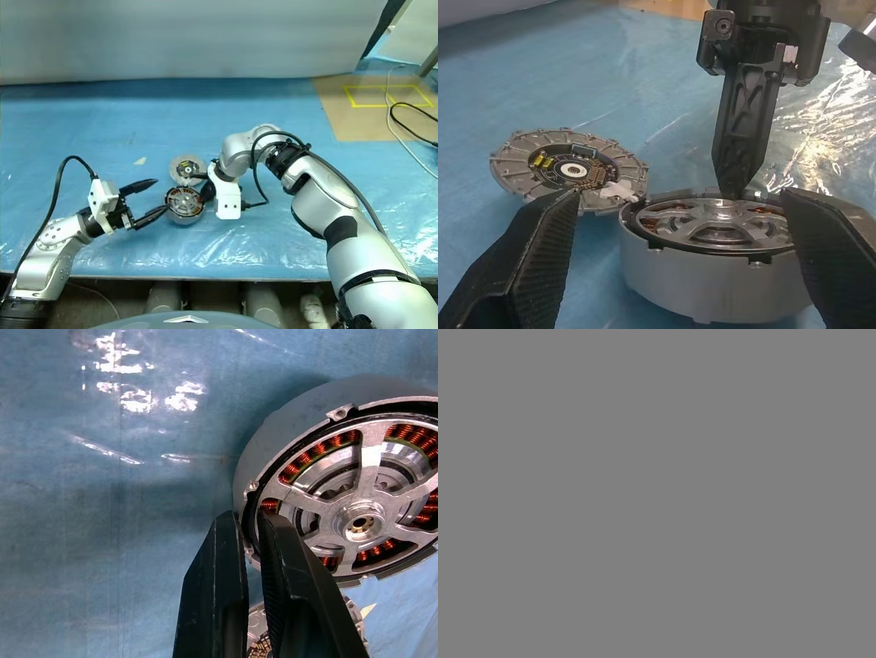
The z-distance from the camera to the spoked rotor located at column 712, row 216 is 15.2 centimeters.
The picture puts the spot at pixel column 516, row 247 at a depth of 6.7 centimeters.
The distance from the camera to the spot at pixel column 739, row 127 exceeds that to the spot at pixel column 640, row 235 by 3.0 centimeters.
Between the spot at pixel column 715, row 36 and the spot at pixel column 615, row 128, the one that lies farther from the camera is the spot at pixel column 615, row 128.
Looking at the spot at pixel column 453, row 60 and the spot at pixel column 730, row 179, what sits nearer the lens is the spot at pixel column 730, row 179.
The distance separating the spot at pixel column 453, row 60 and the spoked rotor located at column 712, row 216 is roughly 44.9 centimeters.
